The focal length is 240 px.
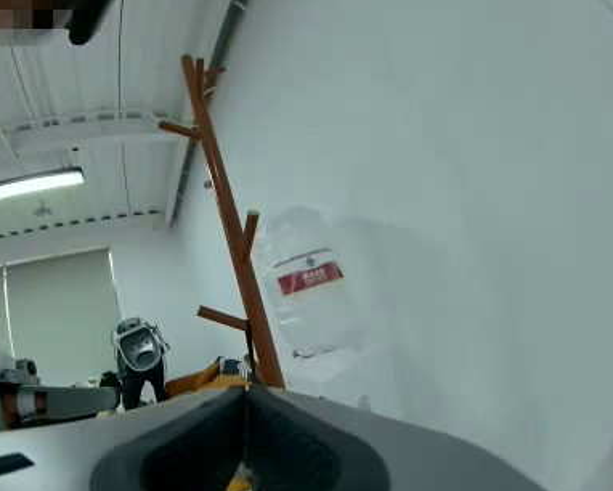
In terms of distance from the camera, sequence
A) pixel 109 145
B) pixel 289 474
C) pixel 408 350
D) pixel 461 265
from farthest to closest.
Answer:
pixel 109 145
pixel 408 350
pixel 461 265
pixel 289 474

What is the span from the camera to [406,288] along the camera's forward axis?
27.89 inches

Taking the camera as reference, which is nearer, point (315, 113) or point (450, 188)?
point (450, 188)

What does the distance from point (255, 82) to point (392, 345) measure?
140.1 centimetres

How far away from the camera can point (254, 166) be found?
1.338m

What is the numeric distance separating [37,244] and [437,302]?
419.8 centimetres

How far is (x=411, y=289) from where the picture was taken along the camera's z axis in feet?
2.289

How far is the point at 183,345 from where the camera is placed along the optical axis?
9.679 ft

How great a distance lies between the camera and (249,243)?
364mm

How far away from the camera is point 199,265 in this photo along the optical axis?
2.488 metres

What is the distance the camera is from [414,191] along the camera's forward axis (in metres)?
0.662

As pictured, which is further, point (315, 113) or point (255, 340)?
point (315, 113)

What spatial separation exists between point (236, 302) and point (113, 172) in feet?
6.567

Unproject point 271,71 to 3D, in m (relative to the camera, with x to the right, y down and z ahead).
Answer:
(-0.131, -0.867, 1.076)

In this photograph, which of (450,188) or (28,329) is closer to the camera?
(450,188)

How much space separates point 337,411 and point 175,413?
2.47 inches

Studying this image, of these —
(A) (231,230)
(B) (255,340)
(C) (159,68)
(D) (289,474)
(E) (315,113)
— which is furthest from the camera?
(C) (159,68)

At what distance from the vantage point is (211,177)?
1.407 feet

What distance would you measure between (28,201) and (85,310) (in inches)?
64.16

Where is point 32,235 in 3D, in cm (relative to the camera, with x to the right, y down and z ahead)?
(-367.1, -24.4, 201.6)

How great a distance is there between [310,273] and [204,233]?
181.9 cm

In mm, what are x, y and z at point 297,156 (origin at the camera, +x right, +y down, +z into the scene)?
(-29, -384, 1034)

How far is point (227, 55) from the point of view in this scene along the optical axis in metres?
1.412
